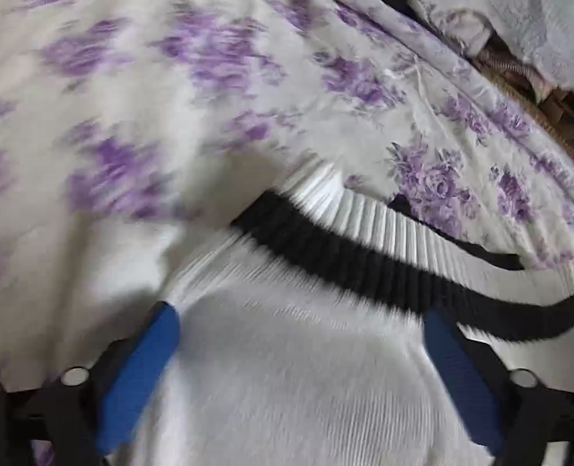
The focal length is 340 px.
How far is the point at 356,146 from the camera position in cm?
19.1

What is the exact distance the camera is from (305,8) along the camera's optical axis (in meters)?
0.217

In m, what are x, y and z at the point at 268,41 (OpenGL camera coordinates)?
(-0.012, 0.118, -0.187)

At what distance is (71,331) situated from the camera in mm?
88

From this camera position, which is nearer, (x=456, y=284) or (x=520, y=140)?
(x=456, y=284)

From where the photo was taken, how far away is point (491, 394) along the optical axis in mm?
65

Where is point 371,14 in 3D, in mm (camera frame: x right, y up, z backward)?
(70, 184, -238)

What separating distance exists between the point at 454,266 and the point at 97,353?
17.2 centimetres

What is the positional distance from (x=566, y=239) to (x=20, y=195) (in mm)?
382

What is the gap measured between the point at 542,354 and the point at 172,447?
8.88 inches

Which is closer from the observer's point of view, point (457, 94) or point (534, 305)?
point (534, 305)

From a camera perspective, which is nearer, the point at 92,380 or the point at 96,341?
the point at 92,380

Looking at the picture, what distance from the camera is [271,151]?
168 mm

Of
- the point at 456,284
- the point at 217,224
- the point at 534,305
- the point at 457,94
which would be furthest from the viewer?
the point at 457,94

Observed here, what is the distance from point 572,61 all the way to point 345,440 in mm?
510

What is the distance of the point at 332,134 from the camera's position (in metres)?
0.187

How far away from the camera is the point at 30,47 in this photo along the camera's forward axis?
117 mm

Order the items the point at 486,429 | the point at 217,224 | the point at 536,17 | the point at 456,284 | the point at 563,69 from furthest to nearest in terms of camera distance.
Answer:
the point at 563,69 → the point at 536,17 → the point at 456,284 → the point at 217,224 → the point at 486,429

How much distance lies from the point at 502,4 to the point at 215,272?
43.4 centimetres

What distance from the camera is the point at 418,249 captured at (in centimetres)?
16.1

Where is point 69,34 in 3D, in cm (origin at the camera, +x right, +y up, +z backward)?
(-11.5, 10.1, -12.8)

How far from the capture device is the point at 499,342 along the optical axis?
0.163 metres

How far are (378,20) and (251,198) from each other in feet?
0.681
